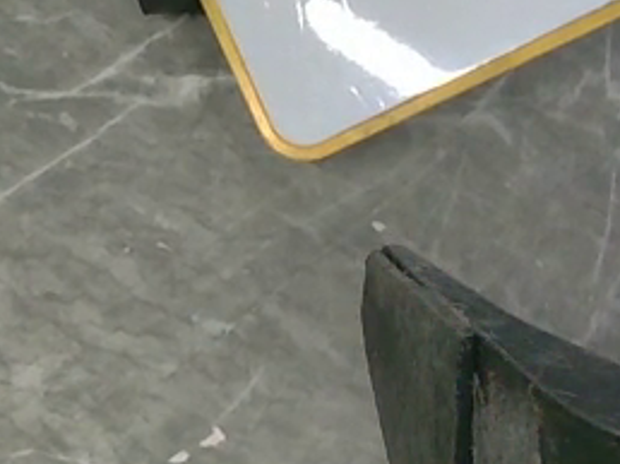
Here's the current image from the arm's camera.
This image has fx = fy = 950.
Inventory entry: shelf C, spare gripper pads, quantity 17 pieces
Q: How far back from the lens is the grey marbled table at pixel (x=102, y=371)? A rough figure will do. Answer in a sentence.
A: The grey marbled table at pixel (x=102, y=371) is at a depth of 37 centimeters.
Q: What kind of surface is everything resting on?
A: A grey, marbled stone-like surface
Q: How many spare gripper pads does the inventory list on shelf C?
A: The inventory lists 17 pieces.
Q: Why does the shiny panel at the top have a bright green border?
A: Its border is golden yellow, not green
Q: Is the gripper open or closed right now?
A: I can't tell for sure, because only a dark part at the lower right is in view.
